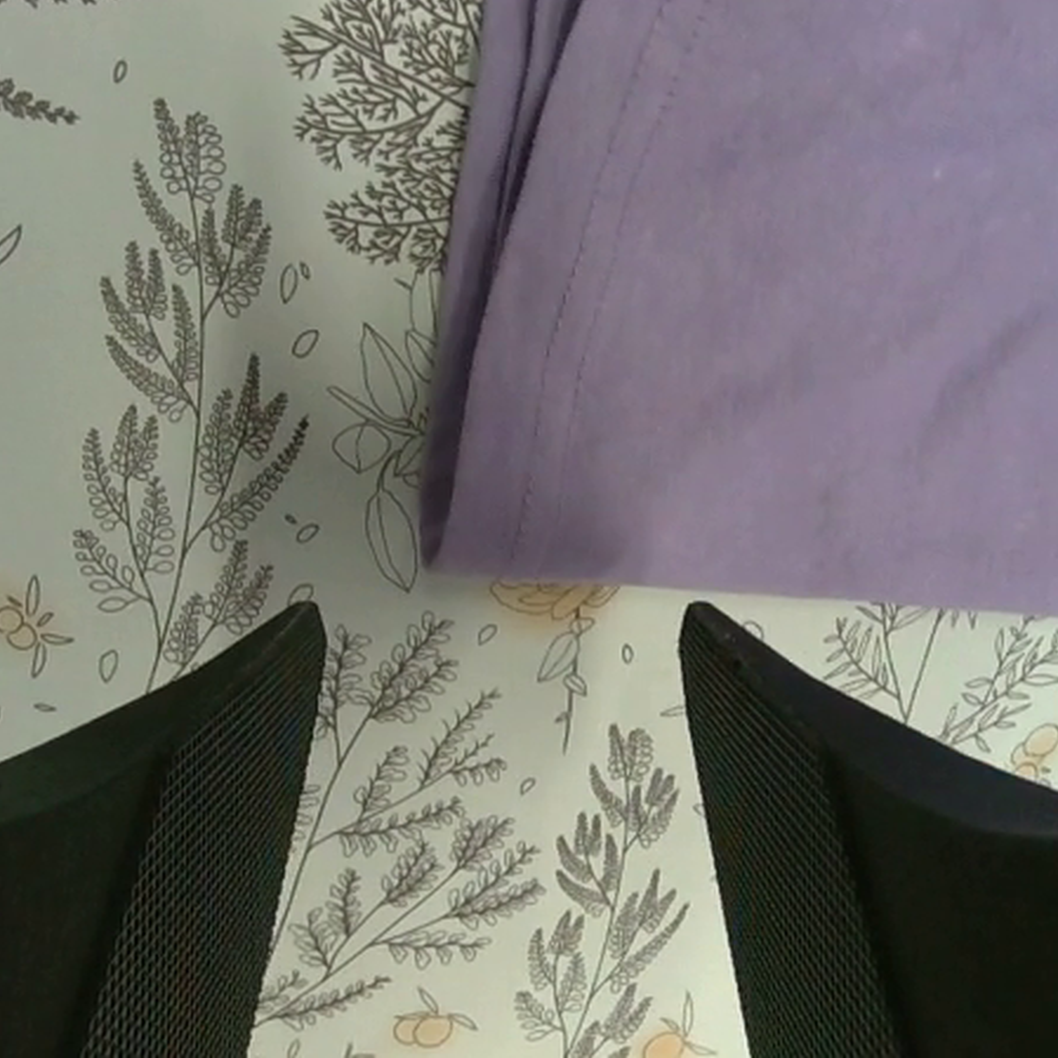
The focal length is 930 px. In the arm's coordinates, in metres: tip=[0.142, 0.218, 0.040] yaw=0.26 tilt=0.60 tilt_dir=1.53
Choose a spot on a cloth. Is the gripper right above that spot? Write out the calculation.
Cloth: pixel (865, 302)
Where the gripper would land: (472, 563)
Error right in the picture ≈ 0.075 m
Error up in the picture ≈ 0.047 m
Picture right, in the arm's axes = (cos(yaw), sin(yaw)) = (cos(0.26), sin(0.26)) = (0.966, 0.257)
Picture up, in the arm's axes = (-sin(yaw), cos(yaw)) = (-0.257, 0.966)
Move = error right · picture right + error up · picture up = 0.075 · (0.966, 0.257) + 0.047 · (-0.257, 0.966) = (0.060, 0.065) m
Target = tip + move = (0.142, 0.218) + (0.060, 0.065) = (0.202, 0.283) m
Length of the move = √(0.060² + 0.065²) = 0.088 m
Lined up (within 0.02 m)? 0.088 ≥ 0.02, so no
